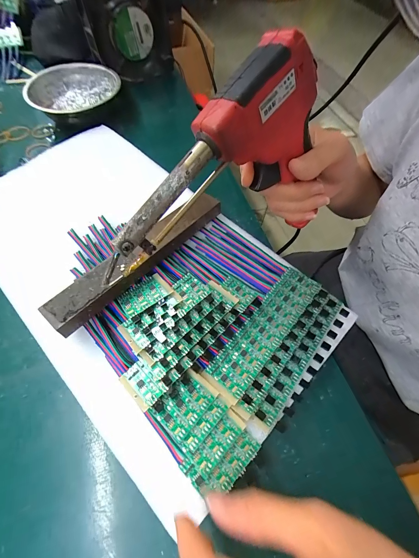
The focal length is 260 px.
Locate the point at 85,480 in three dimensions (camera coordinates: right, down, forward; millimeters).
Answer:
(-87, 141, 184)

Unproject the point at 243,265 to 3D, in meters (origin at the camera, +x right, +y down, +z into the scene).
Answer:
(0.033, -0.013, 0.250)

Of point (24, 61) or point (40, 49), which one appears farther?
point (24, 61)

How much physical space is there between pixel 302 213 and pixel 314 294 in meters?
0.075

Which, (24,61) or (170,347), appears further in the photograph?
(24,61)

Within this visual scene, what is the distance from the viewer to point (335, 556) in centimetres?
10.5

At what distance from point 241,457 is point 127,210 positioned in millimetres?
373

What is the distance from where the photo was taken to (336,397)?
0.680 ft

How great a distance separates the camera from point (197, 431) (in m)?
0.181

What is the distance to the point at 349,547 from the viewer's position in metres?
0.107

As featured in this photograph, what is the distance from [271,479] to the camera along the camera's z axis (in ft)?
0.600

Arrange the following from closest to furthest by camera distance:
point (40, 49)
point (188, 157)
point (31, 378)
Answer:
point (188, 157), point (31, 378), point (40, 49)

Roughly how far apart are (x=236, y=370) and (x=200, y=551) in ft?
0.330

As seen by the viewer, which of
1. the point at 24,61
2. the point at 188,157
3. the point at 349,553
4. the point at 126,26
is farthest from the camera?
the point at 24,61

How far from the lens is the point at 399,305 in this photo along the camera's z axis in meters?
0.237

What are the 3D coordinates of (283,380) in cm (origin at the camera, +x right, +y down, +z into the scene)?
(5.6, 7.7, 20.1)

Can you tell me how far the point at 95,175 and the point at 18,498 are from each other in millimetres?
343

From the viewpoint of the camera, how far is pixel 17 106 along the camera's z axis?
50.0cm

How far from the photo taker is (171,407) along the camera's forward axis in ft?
0.614

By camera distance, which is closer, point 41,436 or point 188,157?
point 188,157

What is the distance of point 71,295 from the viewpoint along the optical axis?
0.679ft

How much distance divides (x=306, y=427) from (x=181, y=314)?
12.8 centimetres
